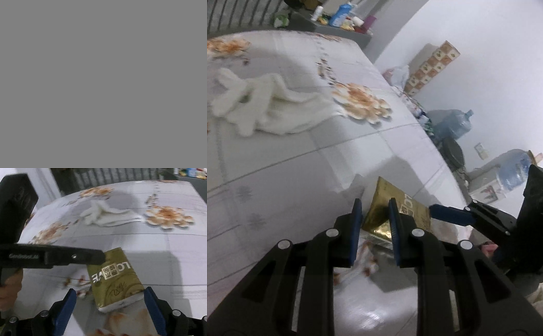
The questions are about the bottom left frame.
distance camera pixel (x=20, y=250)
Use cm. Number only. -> 7.5
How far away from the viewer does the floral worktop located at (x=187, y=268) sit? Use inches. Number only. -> 5.5
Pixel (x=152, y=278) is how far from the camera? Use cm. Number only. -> 14.8
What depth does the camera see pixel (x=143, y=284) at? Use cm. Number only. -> 14.6
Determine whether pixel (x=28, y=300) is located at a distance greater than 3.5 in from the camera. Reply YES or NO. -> YES
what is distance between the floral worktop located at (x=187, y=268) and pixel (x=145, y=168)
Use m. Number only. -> 2.417
